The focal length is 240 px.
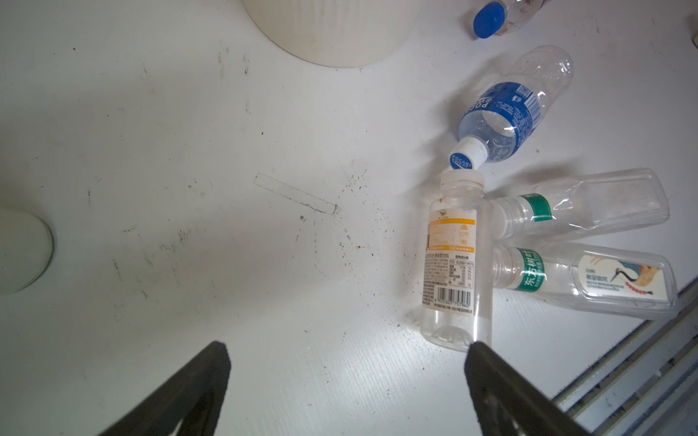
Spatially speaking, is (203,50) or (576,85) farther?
(576,85)

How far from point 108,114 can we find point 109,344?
19.4 centimetres

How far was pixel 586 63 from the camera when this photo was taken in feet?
1.124

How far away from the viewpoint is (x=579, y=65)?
0.340m

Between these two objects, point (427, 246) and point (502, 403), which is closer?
point (502, 403)

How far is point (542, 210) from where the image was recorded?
23.8 centimetres

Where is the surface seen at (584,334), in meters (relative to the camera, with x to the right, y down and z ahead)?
(0.262, 0.121, 0.270)

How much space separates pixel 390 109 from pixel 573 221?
0.213 meters

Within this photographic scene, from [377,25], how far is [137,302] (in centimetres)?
31.9

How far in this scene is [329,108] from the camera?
268 millimetres

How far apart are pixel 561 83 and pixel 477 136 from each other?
115 millimetres

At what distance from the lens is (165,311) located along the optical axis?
0.210 m

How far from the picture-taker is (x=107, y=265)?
0.210 meters

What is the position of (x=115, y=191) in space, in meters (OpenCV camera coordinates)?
(-0.211, -0.023, 0.220)

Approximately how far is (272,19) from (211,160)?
14.4cm

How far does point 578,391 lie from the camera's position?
257 millimetres

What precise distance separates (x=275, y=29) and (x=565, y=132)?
0.370 metres

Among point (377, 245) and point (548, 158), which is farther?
point (548, 158)

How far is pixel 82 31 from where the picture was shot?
24.1 cm

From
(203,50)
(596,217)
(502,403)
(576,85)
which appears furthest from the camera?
(576,85)

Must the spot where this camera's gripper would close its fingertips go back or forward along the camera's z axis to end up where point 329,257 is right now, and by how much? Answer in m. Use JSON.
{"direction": "forward", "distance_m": 0.146}

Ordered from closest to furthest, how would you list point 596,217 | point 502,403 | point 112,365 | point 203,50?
1. point 502,403
2. point 112,365
3. point 596,217
4. point 203,50

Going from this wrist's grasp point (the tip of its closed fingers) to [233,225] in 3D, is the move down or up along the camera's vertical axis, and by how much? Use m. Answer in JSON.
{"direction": "up", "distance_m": 0.044}

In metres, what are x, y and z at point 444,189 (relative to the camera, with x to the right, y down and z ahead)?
(0.095, -0.026, 0.239)

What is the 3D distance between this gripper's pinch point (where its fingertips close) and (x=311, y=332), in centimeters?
14.4

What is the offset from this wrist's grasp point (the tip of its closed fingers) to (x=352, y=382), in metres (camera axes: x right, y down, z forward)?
(0.005, 0.091, 0.130)

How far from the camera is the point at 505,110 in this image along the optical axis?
0.228m
